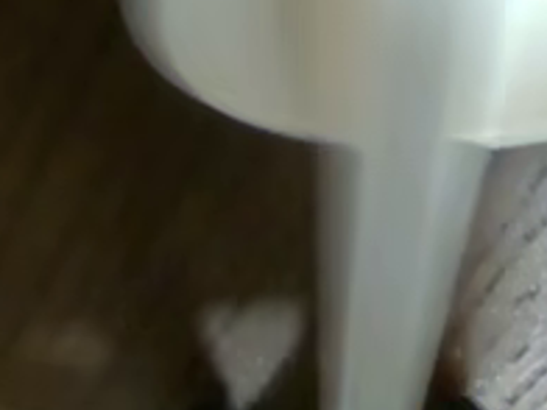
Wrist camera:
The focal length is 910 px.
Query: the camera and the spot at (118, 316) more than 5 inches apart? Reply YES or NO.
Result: NO
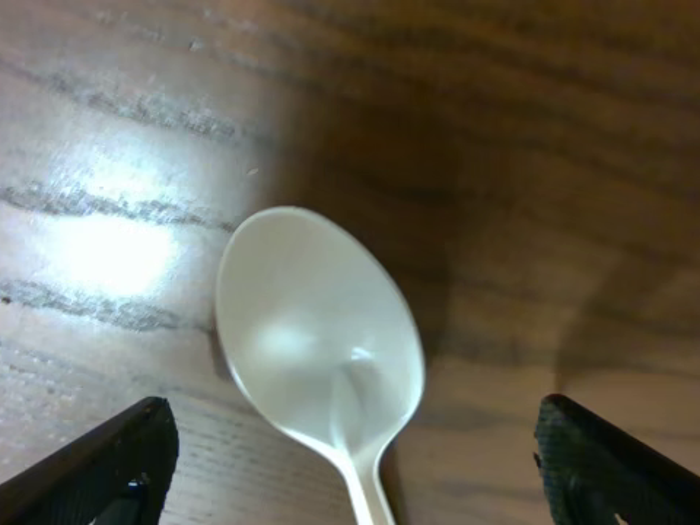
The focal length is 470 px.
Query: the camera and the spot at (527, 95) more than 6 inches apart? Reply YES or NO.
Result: NO
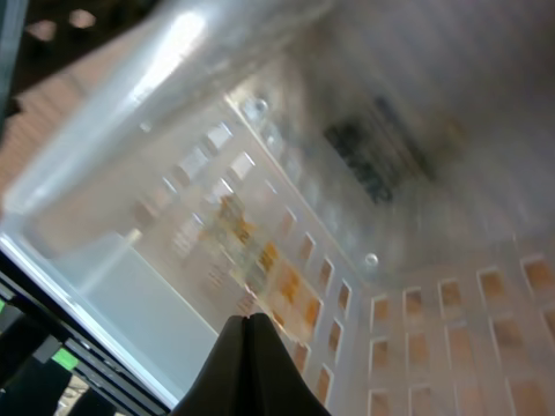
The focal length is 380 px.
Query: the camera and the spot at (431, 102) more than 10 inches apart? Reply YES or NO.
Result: NO
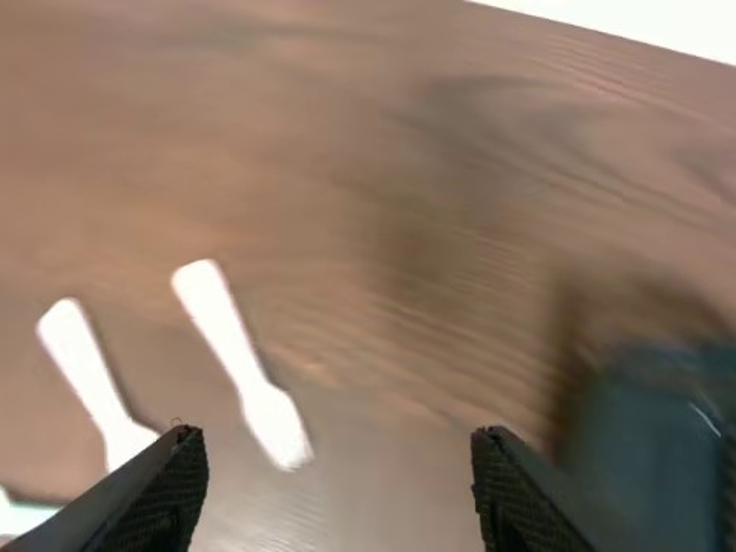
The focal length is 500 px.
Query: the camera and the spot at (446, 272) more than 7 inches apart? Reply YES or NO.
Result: YES
